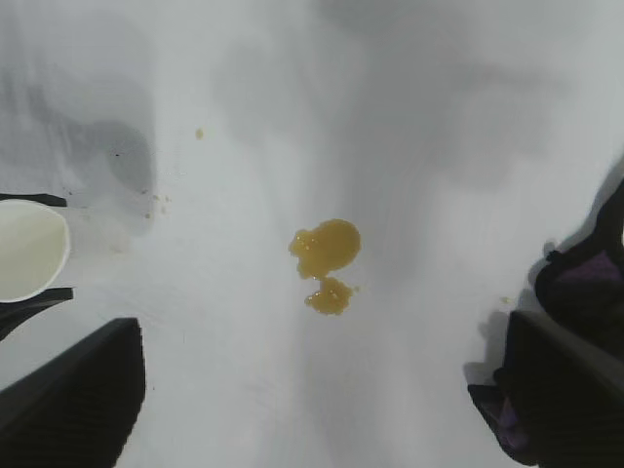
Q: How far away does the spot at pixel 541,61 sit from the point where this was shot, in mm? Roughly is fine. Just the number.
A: 237
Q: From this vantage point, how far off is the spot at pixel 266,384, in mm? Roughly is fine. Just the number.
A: 353
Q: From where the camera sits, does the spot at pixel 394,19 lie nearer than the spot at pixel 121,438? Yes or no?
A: No.
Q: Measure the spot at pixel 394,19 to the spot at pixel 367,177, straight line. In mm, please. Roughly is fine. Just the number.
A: 86
